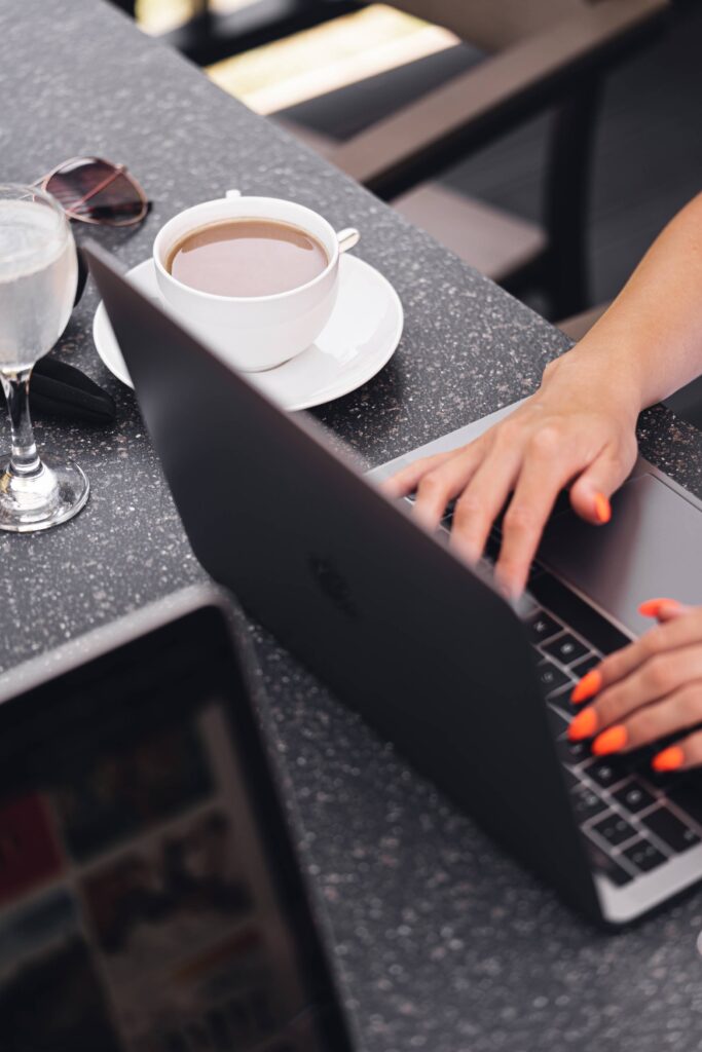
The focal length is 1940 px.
Q1. Farther one, the white saucer at 320,362 or the laptop lid at 355,588?
A1. white saucer

Q2. how wide would u say the white coffee cup at 257,314 is
In cm, please. Round it. Digits only.
A2. 9

Q3. The white saucer at 320,362 and the laptop lid at 355,588: which is the larger item?
A3. laptop lid

